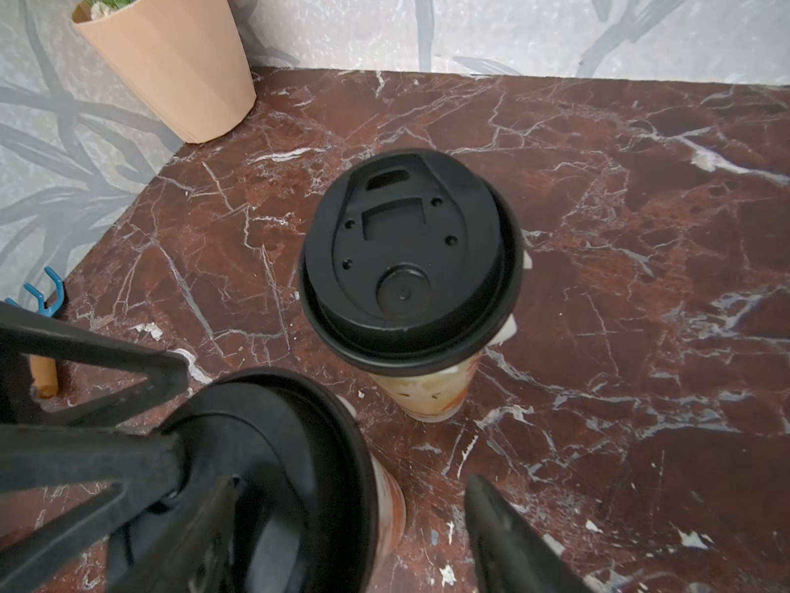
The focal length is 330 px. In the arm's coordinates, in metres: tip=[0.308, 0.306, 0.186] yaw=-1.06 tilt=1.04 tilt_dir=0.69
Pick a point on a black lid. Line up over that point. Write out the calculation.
Black lid: at (411, 254)
Where the gripper would land: (355, 490)
Error right in the image ≈ 0.025 m
Error up in the image ≈ 0.069 m
Image right, in the arm's axes = (cos(yaw), sin(yaw)) = (cos(-1.06), sin(-1.06)) = (0.489, -0.872)
Image up, in the arm's axes = (-sin(yaw), cos(yaw)) = (0.872, 0.489)
Move = error right * image right + error up * image up = 0.025 * (0.489, -0.872) + 0.069 * (0.872, 0.489) = (0.072, 0.012) m
Goal = tip + move = (0.308, 0.306) + (0.072, 0.012) = (0.380, 0.318) m
Length of the move = sqrt(0.072^2 + 0.012^2) = 0.073 m
Already lined up (within 0.02 m)? 0.073 >= 0.02, so no
